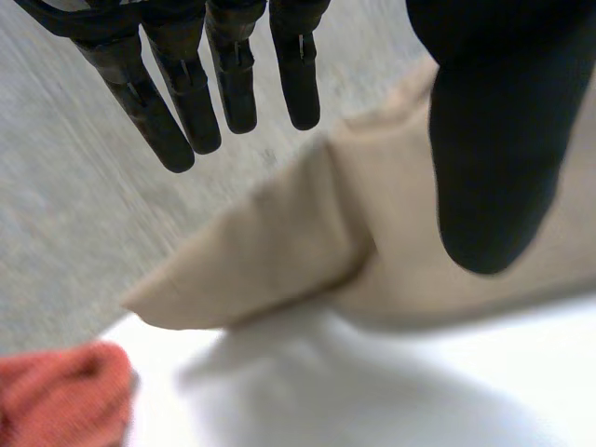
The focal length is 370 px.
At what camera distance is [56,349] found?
0.42 m

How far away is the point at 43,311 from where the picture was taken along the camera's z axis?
415 millimetres

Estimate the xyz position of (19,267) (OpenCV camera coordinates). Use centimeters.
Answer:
(-30.8, 4.5, 39.9)

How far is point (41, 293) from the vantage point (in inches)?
16.26

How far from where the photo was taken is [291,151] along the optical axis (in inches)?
23.72

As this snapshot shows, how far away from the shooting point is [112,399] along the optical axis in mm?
231

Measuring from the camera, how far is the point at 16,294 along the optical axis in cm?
39.9

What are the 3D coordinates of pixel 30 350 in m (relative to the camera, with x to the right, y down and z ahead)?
(-0.304, 0.141, 0.410)

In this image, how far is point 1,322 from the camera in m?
0.39

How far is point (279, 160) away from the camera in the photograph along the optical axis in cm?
59.1

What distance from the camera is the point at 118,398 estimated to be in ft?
0.77
